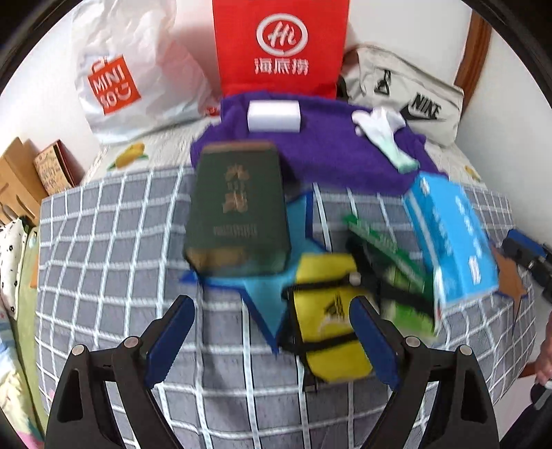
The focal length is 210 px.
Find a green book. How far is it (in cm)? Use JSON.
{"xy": [236, 228], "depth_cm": 14.8}
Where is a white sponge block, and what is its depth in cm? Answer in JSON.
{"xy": [280, 116], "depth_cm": 28.0}
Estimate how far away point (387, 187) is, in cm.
23.8
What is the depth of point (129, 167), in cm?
26.8
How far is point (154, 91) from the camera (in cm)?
22.8
